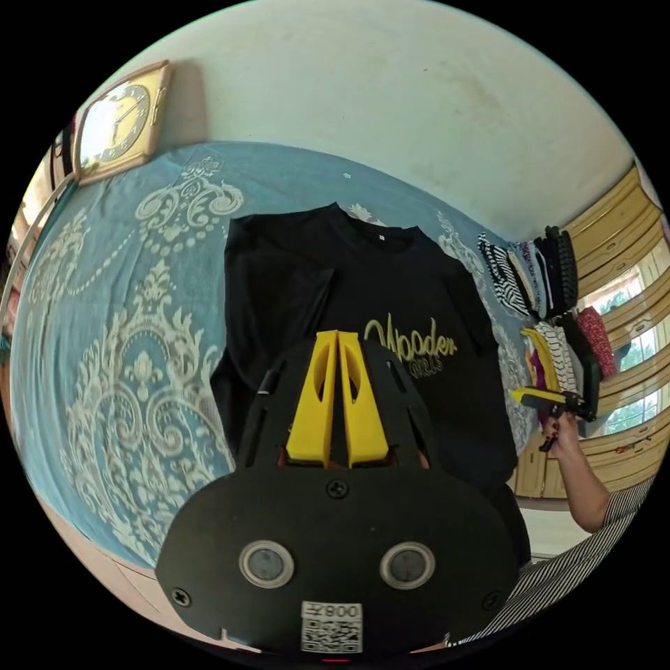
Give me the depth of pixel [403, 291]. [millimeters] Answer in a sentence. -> The distance from the camera to pixel [403, 291] is 350 millimeters.
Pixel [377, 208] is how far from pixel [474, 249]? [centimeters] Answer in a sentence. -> The actual distance between pixel [474, 249] and pixel [377, 208] is close to 45.1 centimeters.
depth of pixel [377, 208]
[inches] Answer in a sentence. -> The range from the camera to pixel [377, 208] is 16.5 inches.
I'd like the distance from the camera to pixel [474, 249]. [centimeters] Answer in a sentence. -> The distance between the lens and pixel [474, 249] is 58.4 centimeters.
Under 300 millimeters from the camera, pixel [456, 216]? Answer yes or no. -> No.
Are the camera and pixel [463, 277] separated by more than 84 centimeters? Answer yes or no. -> No.
